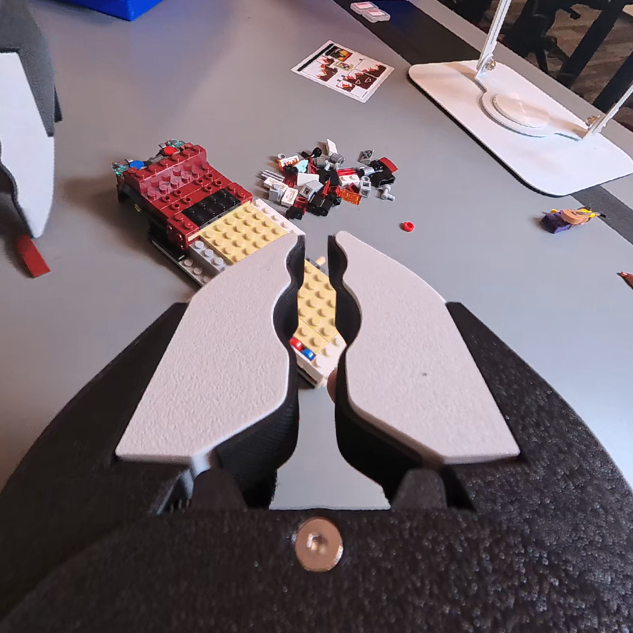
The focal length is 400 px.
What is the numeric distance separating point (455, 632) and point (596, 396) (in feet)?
0.815

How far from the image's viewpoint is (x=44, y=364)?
193mm

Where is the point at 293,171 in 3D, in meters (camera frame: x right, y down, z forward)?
(-0.018, -0.112, 0.289)

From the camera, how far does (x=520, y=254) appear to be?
0.298 meters

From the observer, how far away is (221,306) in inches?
3.76

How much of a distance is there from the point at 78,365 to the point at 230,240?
9.7 cm

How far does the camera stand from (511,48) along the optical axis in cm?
177.5

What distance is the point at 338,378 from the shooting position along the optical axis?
0.259 ft

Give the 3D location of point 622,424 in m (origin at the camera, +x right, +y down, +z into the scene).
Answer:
(0.174, 0.058, 0.238)

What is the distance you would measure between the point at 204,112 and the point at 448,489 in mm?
338

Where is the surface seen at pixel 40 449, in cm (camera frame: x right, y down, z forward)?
(-4.4, 2.0, 6.8)

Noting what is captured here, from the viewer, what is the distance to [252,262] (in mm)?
109

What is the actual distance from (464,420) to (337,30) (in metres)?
0.525

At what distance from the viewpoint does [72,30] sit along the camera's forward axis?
340mm

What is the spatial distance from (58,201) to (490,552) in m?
0.280

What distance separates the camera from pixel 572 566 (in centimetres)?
5.5

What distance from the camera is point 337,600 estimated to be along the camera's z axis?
0.050m
